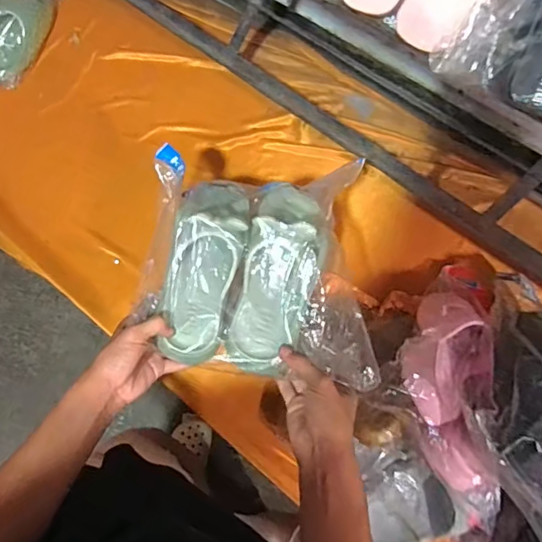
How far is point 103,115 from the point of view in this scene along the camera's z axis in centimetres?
84.0

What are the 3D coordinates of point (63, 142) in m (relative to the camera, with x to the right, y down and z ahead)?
(-0.402, -0.248, 0.825)

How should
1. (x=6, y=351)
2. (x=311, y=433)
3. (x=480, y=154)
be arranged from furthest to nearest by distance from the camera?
(x=6, y=351), (x=480, y=154), (x=311, y=433)

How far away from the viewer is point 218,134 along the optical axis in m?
0.866

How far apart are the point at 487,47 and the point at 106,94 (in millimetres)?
655

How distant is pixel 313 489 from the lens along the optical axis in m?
0.507

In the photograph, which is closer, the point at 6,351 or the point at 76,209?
the point at 76,209

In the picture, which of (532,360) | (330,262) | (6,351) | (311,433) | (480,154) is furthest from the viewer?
(6,351)

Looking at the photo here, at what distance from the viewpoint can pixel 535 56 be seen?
49.5 cm

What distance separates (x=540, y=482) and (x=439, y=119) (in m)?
0.596

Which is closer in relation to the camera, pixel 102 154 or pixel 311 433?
pixel 311 433

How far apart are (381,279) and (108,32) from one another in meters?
0.733

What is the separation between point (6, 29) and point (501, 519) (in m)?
1.118

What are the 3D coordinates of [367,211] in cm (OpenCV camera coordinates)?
(15.9, -11.3, 86.6)

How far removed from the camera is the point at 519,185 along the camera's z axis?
0.742 m

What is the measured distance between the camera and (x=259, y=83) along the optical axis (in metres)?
0.786

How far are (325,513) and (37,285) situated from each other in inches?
47.83

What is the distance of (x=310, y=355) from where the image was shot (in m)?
0.582

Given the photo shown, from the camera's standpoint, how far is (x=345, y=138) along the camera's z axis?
2.598 ft

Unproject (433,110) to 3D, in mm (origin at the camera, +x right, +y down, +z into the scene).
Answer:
(294, -309, 918)

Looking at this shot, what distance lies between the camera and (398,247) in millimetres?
854

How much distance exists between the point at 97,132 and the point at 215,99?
0.240 metres
